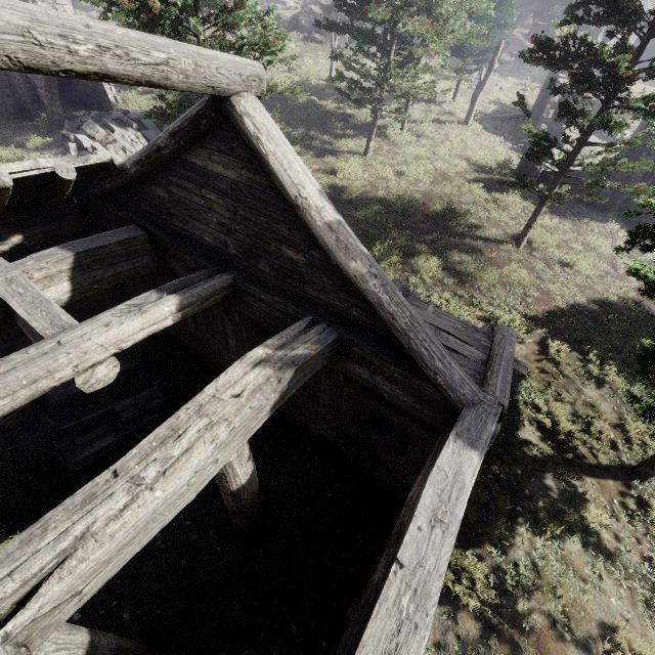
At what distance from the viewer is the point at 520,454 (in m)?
7.99

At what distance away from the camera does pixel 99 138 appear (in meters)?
16.6

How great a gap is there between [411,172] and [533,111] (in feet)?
65.1

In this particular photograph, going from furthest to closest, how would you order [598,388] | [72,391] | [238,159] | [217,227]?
[598,388]
[72,391]
[217,227]
[238,159]

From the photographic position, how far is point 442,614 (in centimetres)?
593

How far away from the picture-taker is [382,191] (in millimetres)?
16828

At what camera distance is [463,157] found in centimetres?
2119

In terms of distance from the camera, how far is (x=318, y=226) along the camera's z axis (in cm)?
412

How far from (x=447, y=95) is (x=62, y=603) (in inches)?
1424

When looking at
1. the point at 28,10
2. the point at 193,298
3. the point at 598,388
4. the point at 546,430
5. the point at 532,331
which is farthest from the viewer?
the point at 532,331

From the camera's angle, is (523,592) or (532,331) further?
(532,331)

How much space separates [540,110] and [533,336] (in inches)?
967

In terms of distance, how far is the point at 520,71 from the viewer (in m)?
42.8

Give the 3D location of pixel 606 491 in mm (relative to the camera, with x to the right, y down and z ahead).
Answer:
(6650, 3916, 7809)

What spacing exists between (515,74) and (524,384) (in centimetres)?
5115

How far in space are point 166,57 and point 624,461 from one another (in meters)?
12.2

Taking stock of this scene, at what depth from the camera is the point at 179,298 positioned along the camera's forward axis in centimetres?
486

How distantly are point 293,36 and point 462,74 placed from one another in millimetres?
26290

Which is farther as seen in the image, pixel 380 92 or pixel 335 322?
pixel 380 92

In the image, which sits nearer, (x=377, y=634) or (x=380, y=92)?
(x=377, y=634)

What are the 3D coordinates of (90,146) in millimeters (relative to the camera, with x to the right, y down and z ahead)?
(-11778, -8980, 16281)

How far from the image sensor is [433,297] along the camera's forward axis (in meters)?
11.4

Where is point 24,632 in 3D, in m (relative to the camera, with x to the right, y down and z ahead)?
(-2.03, 2.05, 2.19)
